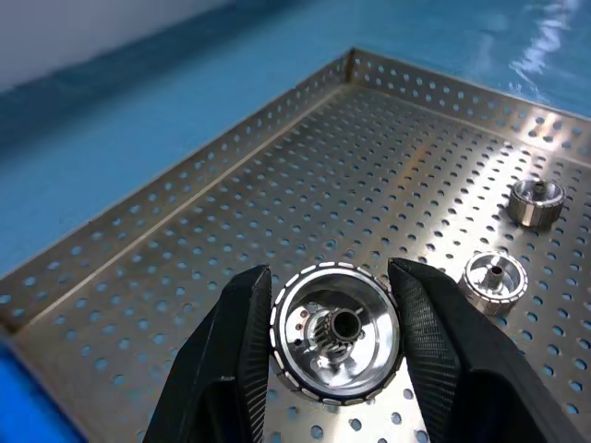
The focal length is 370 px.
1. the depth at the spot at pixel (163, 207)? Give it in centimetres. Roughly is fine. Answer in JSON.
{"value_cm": 28}
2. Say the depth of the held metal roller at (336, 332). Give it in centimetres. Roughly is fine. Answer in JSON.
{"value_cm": 9}
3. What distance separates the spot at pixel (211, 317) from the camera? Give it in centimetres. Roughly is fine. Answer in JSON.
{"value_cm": 8}
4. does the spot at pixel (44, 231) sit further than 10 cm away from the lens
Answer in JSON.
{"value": true}
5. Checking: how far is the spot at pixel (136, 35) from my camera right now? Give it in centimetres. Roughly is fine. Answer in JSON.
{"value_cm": 51}
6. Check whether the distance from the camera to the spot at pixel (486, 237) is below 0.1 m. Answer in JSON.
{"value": false}
